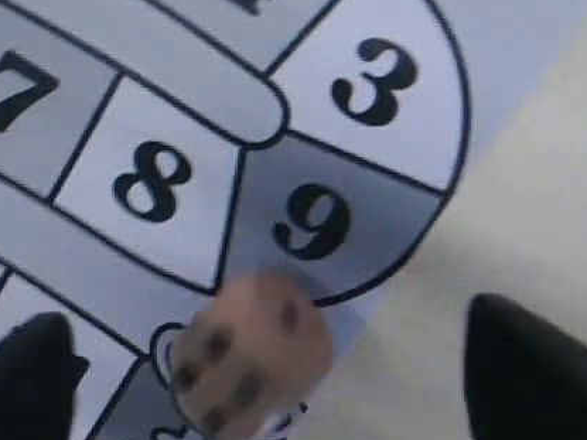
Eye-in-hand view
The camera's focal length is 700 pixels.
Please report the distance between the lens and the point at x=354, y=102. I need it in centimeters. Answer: Approximately 18.8 centimeters.
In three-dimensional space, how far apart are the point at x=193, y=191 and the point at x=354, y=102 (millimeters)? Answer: I'd say 51 millimeters.
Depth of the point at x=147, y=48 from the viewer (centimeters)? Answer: It's roughly 18.8 centimeters from the lens.
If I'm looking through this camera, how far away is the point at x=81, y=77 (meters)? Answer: 0.189 meters, roughly.
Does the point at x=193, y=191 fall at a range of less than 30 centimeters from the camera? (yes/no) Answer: Yes.
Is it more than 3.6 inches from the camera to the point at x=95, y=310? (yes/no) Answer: Yes.
